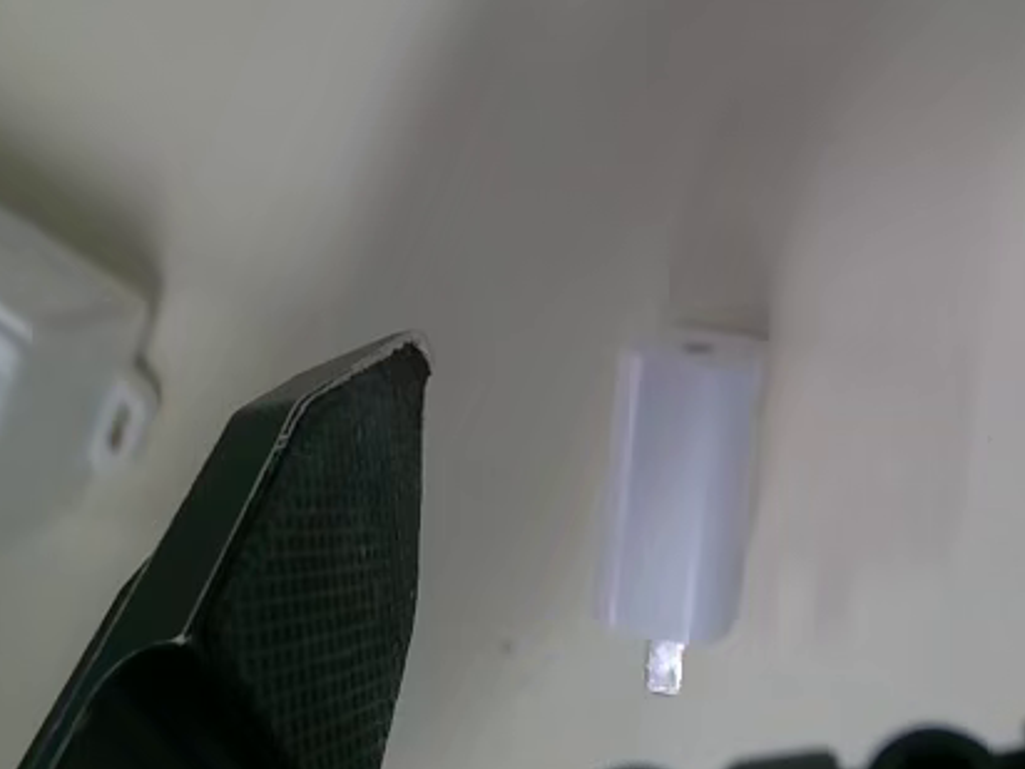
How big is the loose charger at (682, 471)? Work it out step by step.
True size ≈ 6.6 cm
Endpoints: (663, 693), (696, 324)
Size in pixels = √((696 − 663)² + (693 − 324)²) = 370 px
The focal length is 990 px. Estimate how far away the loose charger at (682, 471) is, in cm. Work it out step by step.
Depth = focal length × true size / size in pixels = 990 × 6.6 / 370 = 17.7 cm
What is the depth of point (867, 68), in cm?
17.2
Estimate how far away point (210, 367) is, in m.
0.189
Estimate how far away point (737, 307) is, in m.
0.174
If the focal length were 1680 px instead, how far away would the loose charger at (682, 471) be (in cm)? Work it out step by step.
Depth = focal length × true size / size in pixels = 1680 × 6.6 / 370 = 30.0 cm
